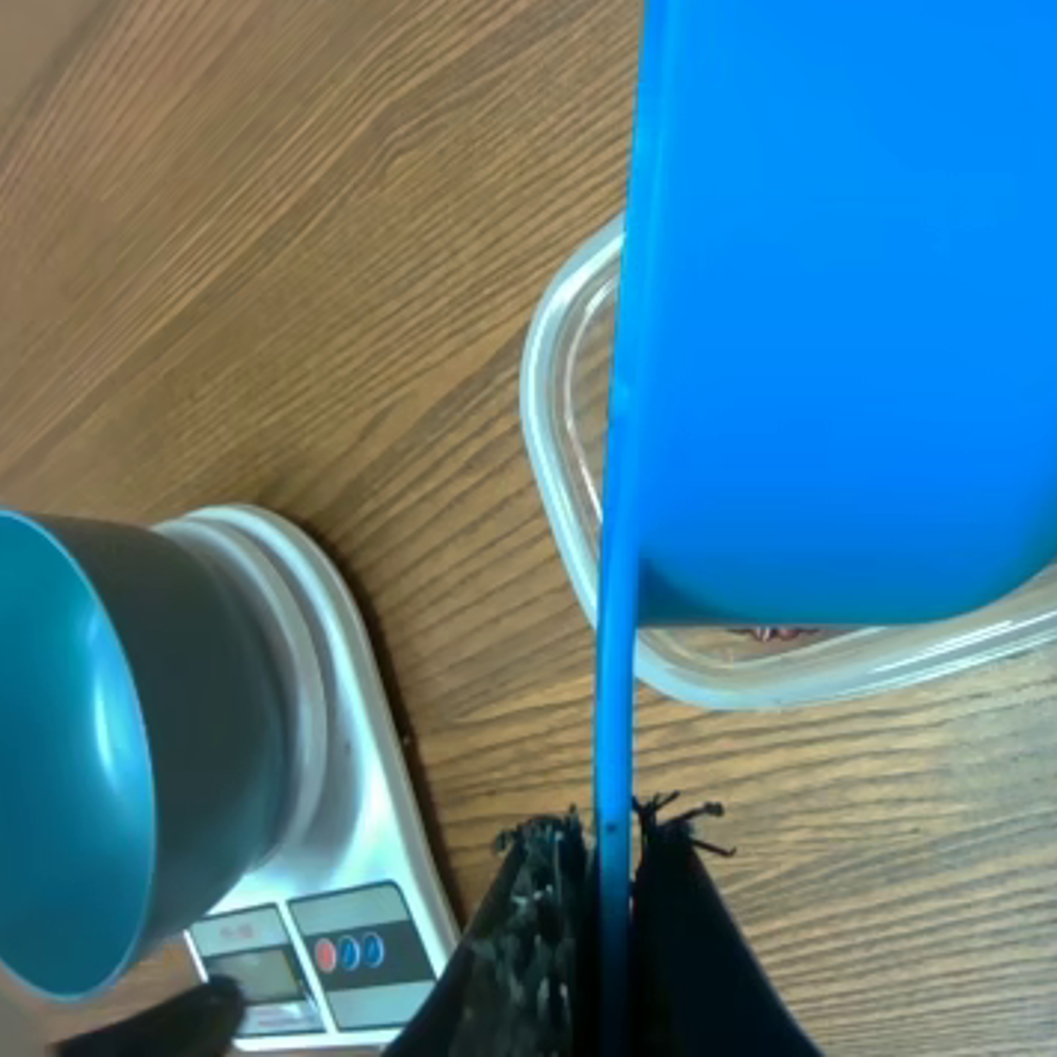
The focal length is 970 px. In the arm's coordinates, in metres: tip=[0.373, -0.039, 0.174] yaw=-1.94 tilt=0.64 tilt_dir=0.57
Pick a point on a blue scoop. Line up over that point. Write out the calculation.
Blue scoop: pixel (924, 149)
Spot straight below the gripper: (929, 662)
Offset right in the image ≈ 0.027 m
Offset up in the image ≈ 0.065 m
Image right, in the arm's axes = (cos(yaw), sin(yaw)) = (cos(-1.94), sin(-1.94)) = (-0.361, -0.933)
Image up, in the arm's axes = (-sin(yaw), cos(yaw)) = (0.933, -0.361)
Move = offset right · image right + offset up · image up = 0.027 · (-0.361, -0.933) + 0.065 · (0.933, -0.361) = (0.051, -0.049) m
New position = tip + move = (0.373, -0.039) + (0.051, -0.049) = (0.424, -0.088) m
Length of the move = √(0.051² + (-0.049)²) = 0.071 m
Lined up before moving (within 0.02 m)? 0.071 ≥ 0.02, so no
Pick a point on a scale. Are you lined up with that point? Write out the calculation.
Scale: pixel (331, 933)
Spot straight below the gripper: (929, 662)
Offset right in the image ≈ -0.236 m
Offset up in the image ≈ -0.143 m
Image right, in the arm's axes = (cos(yaw), sin(yaw)) = (cos(-1.94), sin(-1.94)) = (-0.361, -0.933)
Image up, in the arm's axes = (-sin(yaw), cos(yaw)) = (0.933, -0.361)
Move = offset right · image right + offset up · image up = -0.236 · (-0.361, -0.933) + (-0.143) · (0.933, -0.361) = (-0.048, 0.272) m
New position = tip + move = (0.373, -0.039) + (-0.048, 0.272) = (0.325, 0.233) m
Length of the move = √((-0.048)² + 0.272²) = 0.276 m
Lined up (within 0.02 m)? 0.276 ≥ 0.02, so no
